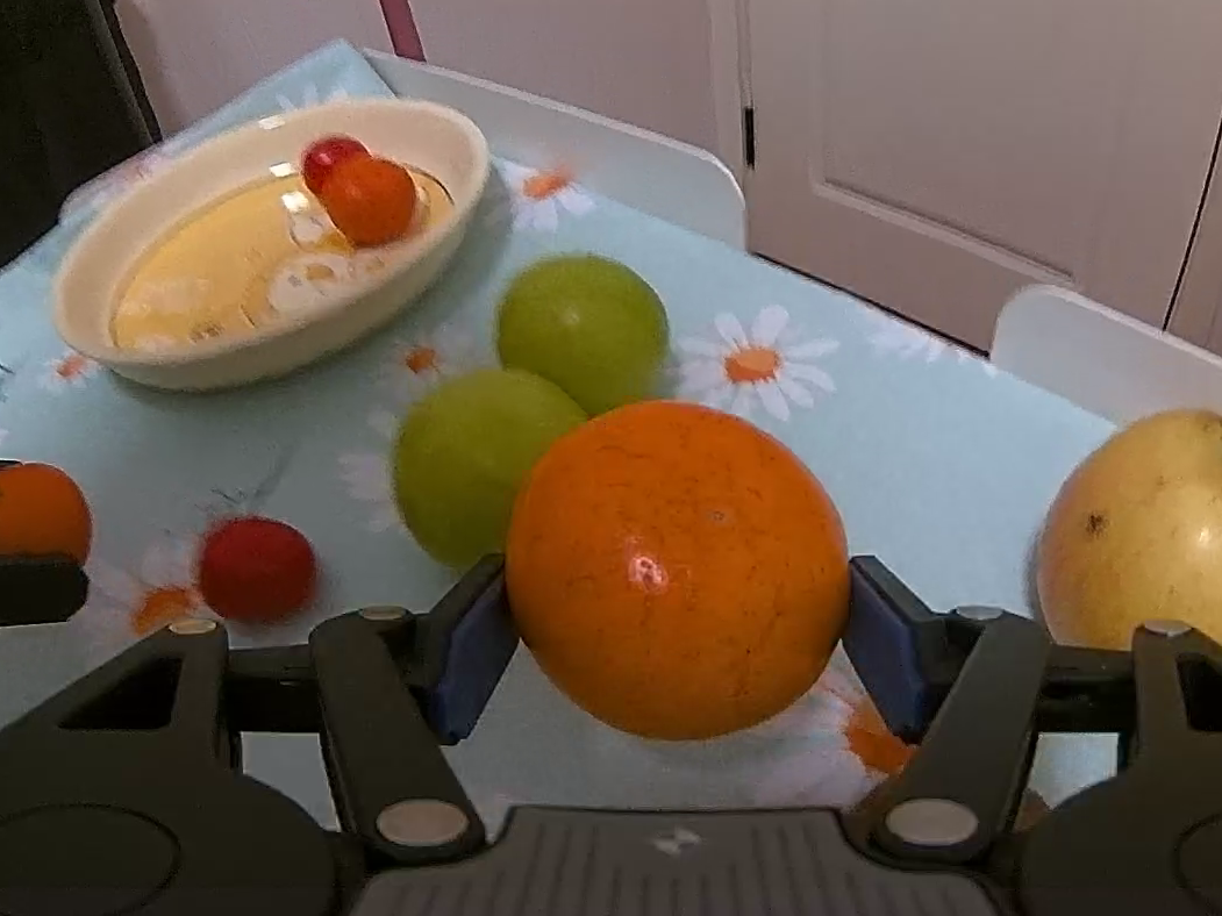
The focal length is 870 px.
I need the width of the big orange at (677, 556). Answer in cm. Roughly is fine.
About 5 cm across.
The bowl or the big orange at (677, 556), farther from camera?
the bowl
What's the camera depth reading for the green apple at (580, 320), in cm? Roughly is fine.
The camera is 24 cm from the green apple at (580, 320).
What's the camera depth reading for the yellowish fruit at (1181, 520), in cm? Roughly is fine.
I'd say 16 cm.
